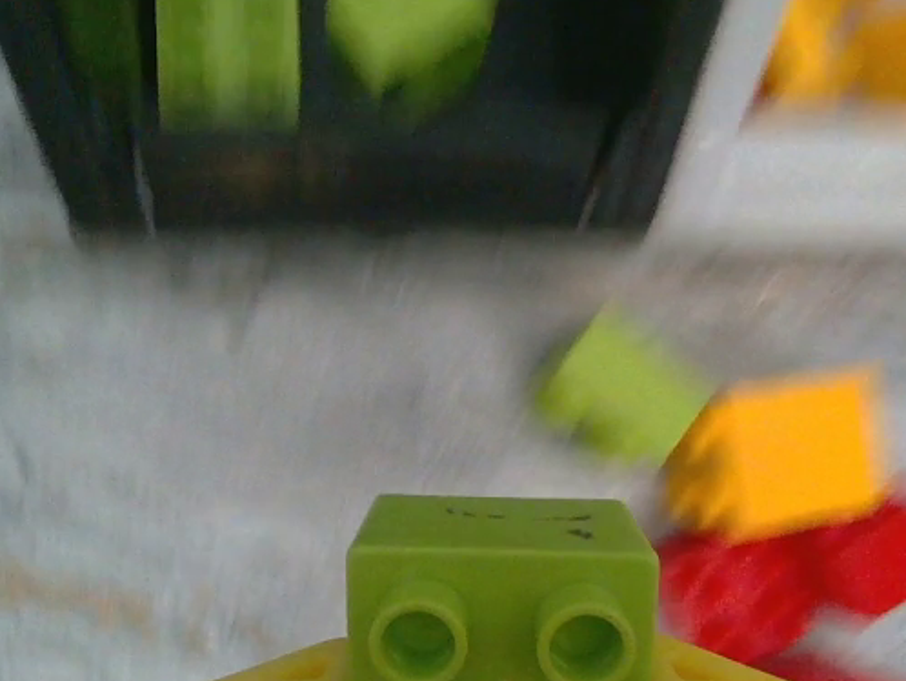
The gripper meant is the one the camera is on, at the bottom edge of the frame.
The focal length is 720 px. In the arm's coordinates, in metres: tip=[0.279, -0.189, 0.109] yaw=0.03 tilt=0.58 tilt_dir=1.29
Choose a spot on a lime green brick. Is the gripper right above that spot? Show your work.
Lime green brick: pixel (503, 610)
Going straight down, the gripper lands at: (495, 679)
Offset right in the picture ≈ -0.004 m
Offset up in the picture ≈ 0.013 m
Picture right, in the arm's axes = (cos(yaw), sin(yaw)) = (cos(0.03), sin(0.03)) = (1.000, 0.030)
Picture up, in the arm's axes = (-sin(yaw), cos(yaw)) = (-0.030, 1.000)
Move = offset right × picture right + offset up × picture up = -0.004 × (1.000, 0.030) + 0.013 × (-0.030, 1.000) = (-0.004, 0.013) m
Target = tip + move = (0.279, -0.189) + (-0.004, 0.013) = (0.275, -0.176) m
Length of the move = √((-0.004)² + 0.013²) = 0.014 m
Lined up (within 0.02 m)? 0.014 < 0.02, so yes
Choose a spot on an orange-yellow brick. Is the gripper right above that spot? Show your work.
Orange-yellow brick: pixel (781, 456)
Going straight down, the gripper lands at: (495, 679)
Offset right in the picture ≈ 0.078 m
Offset up in the picture ≈ 0.032 m
Picture right, in the arm's axes = (cos(yaw), sin(yaw)) = (cos(0.03), sin(0.03)) = (1.000, 0.030)
Picture up, in the arm's axes = (-sin(yaw), cos(yaw)) = (-0.030, 1.000)
Move = offset right × picture right + offset up × picture up = 0.078 × (1.000, 0.030) + 0.032 × (-0.030, 1.000) = (0.077, 0.034) m
Target = tip + move = (0.279, -0.189) + (0.077, 0.034) = (0.356, -0.155) m
Length of the move = √(0.077² + 0.034²) = 0.084 m
Lined up (within 0.02 m)? 0.084 ≥ 0.02, so no
